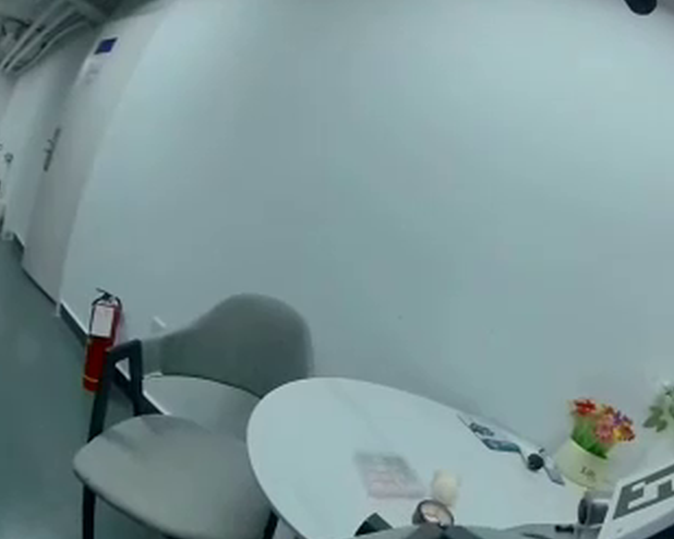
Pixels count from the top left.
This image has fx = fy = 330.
Q1. Is it the grey chair at (190, 441) or the surface at (618, 437) that's closer to the camera?
(a) the surface at (618, 437)
(b) the grey chair at (190, 441)
A1. a

Q2. What's the depth to the surface at (173, 459)?
(a) 1273 millimeters
(b) 694 millimeters
A2. b

Q3. Which one's further back, the surface at (483, 243) or the surface at (147, 330)?
(a) the surface at (147, 330)
(b) the surface at (483, 243)
A3. a

Q4. Estimate how far from the lens the surface at (225, 147) is.
(a) 6926 millimeters
(b) 4027 millimeters
(c) 1361 millimeters
(d) 2341 millimeters
A4. c

Q5. If I drew a straight line from the surface at (483, 430) to the surface at (644, 374), how long would it be?
(a) 260 millimeters
(b) 444 millimeters
A5. b

Q6. the depth at the surface at (483, 430)?
(a) 632 millimeters
(b) 1287 millimeters
(c) 902 millimeters
A6. a

Q7. How far does the camera sit from the surface at (644, 374)?
(a) 1586 millimeters
(b) 923 millimeters
(c) 2726 millimeters
(d) 537 millimeters
A7. d

Q8. Give me the direct distance from the grey chair at (190, 441) to the surface at (618, 437).
(a) 569 millimeters
(b) 1036 millimeters
A8. b

